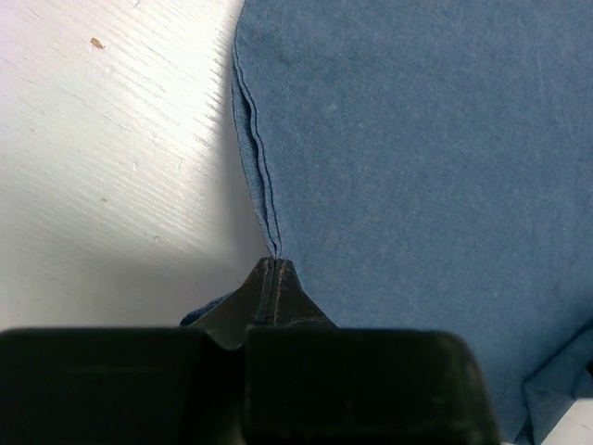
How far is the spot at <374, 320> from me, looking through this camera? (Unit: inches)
roughly 9.8 inches

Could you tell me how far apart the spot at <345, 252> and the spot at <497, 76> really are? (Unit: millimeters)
roughly 163 millimeters

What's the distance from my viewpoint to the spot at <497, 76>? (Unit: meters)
roughly 0.249 meters

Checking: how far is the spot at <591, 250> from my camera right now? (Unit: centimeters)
roughly 30.4 centimeters

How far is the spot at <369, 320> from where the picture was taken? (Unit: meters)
roughly 0.247 meters

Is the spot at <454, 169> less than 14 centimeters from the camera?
no

